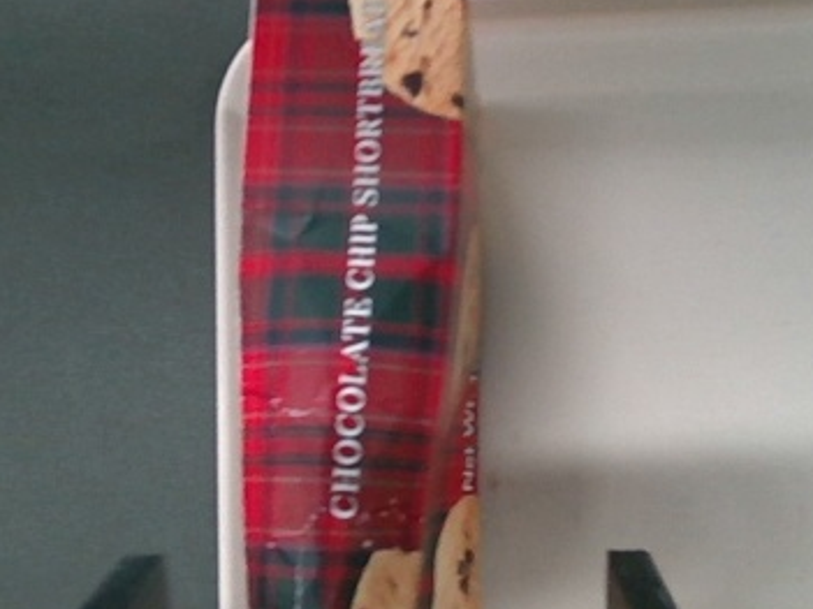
(1) To center the gripper on the tray at <811, 295>, go left or right? Reply in plain English.
Solution: From what I can see, right.
(2) In the eye-in-hand camera, how far vertically is the tray at <811, 295> from the gripper's approach line (m)? Roughly is fine. Reply in plain English.
Solution: 0.04 m up relative to the gripper axis.
(3) Would a 0.03 m advance of the TCP along its approach vector fall short of the tray at <811, 295>? Reply YES or NO.
Solution: YES
(4) Shift needed to aim at the box at <353, 385>, excluding any forward motion (m)? Roughly is fine. Reply in plain English.
Solution: Approximately 0.00 m left and 0.04 m up.
